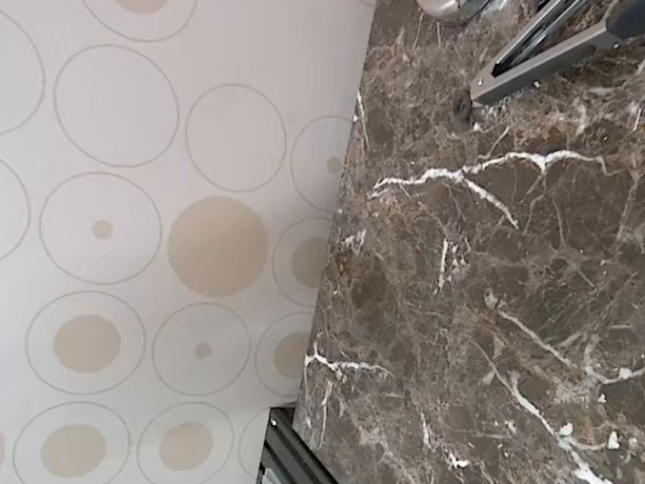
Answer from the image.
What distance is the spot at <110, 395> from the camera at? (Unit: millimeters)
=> 748 mm, roughly.
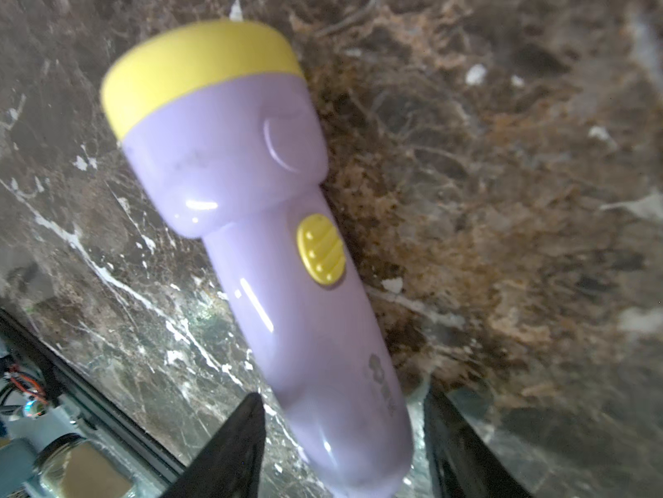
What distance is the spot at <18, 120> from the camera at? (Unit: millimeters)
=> 173 mm, roughly.
